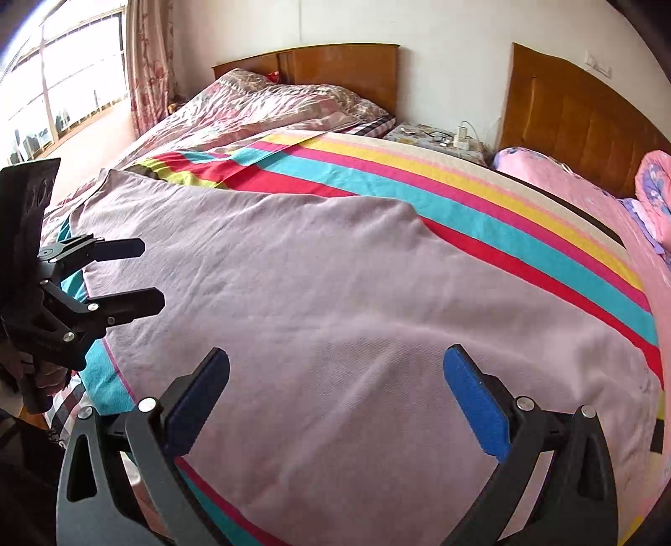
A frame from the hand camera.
how far away is the surface at (x=317, y=343) from the camera in this shot
Use cm.
Answer:
Maybe 17.1 cm.
Could you estimate how far the patterned quilt at (x=269, y=105) is from the camera? Use cm.
Answer:
Roughly 117.5 cm from the viewpoint.
How far from the patterned quilt at (x=269, y=105) is the surface at (x=219, y=439)? Use cm.
Answer:
Just about 152.8 cm.
I need to know: is the surface at (x=437, y=217) over 50 cm from the camera? True or false?
Answer:
False.
Would you say the surface at (x=401, y=151) is behind the surface at (x=525, y=227), depth-wise, from the camera's view? True or false?
Answer:
True.
Quick one: depth of the surface at (x=222, y=345)? Use cm.
Answer:
Roughly 17.2 cm.
